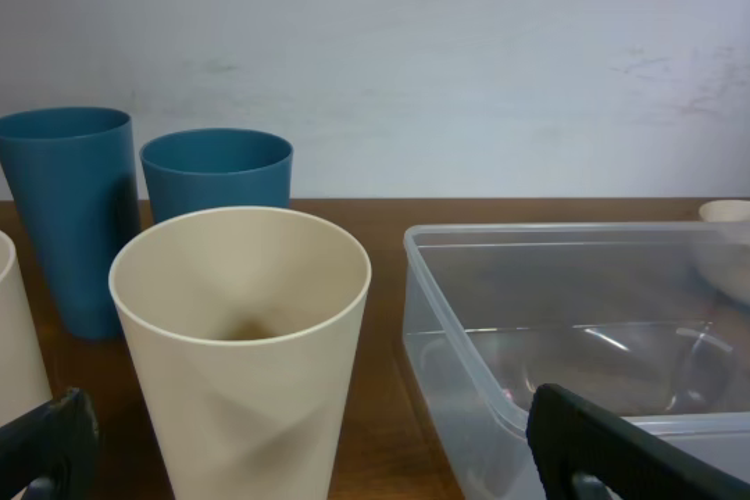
Query: How much do the fingers need to go left or right to get in line with the container at (584, 306)? Reply in plain English.
Result: 22.9 cm to the right, more or less.
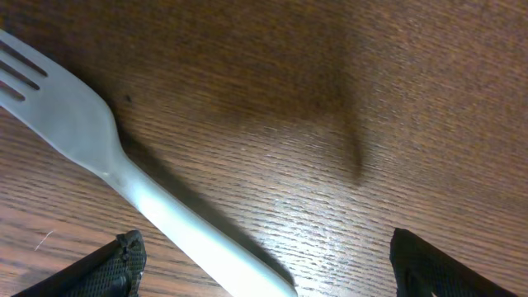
Query: How much do the fingers need to go left or right to get in line with the white fork at (63, 110)? Reply in plain English.
Result: 6.9 cm to the left, more or less.
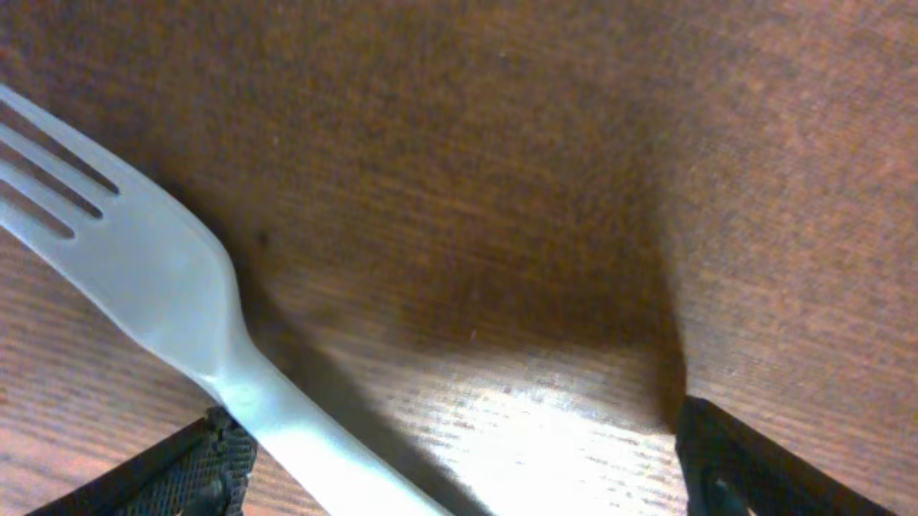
Query: How much do the fingers need to go left or right to get in line with the white fork at (145, 260)? Reply in plain English.
Result: 5.7 cm to the left, more or less.
